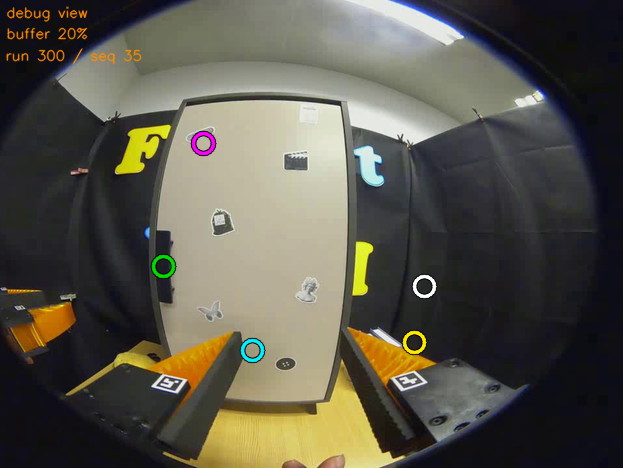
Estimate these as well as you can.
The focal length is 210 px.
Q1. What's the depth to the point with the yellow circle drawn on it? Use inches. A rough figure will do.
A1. 36

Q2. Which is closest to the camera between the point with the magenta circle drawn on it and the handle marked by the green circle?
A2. handle marked by the green circle

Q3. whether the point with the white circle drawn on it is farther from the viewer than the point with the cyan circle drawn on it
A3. yep

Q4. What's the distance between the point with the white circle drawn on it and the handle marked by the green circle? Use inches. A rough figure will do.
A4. 45

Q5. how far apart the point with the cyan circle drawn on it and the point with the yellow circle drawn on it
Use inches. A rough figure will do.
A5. 40

